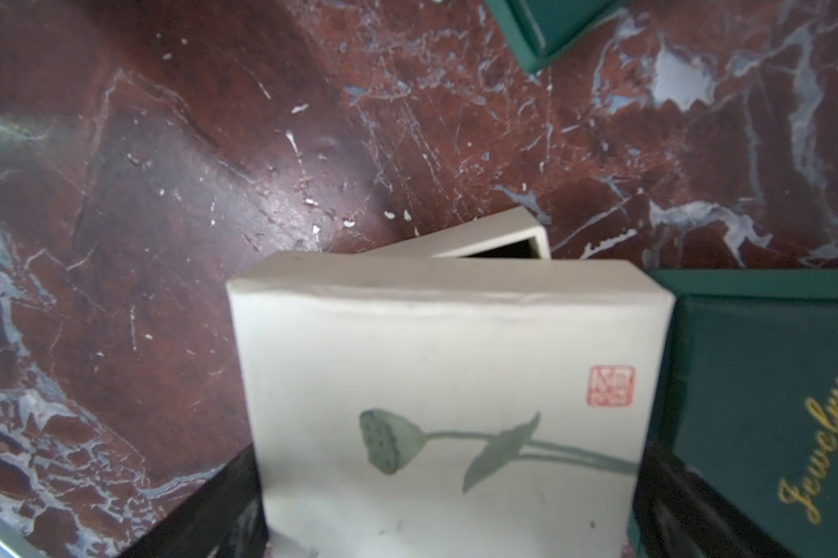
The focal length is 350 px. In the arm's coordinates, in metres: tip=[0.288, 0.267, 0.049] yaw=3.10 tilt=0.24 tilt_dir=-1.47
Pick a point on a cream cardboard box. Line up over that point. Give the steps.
Cream cardboard box: at (448, 386)
Going straight down, the gripper lands at: (454, 448)
Gap right in the image ≈ -0.001 m
Gap up in the image ≈ 0.029 m
Image right, in the arm's axes = (cos(yaw), sin(yaw)) = (cos(3.10), sin(3.10)) = (-0.999, 0.042)
Image up, in the arm's axes = (-sin(yaw), cos(yaw)) = (-0.042, -0.999)
Move = gap right × image right + gap up × image up = -0.001 × (-0.999, 0.042) + 0.029 × (-0.042, -0.999) = (0.000, -0.029) m
New position = tip + move = (0.288, 0.267) + (0.000, -0.029) = (0.288, 0.238) m
Length of the move = √(0.000² + (-0.029)²) = 0.029 m
Already lined up (within 0.02 m)? 0.029 ≥ 0.02, so no
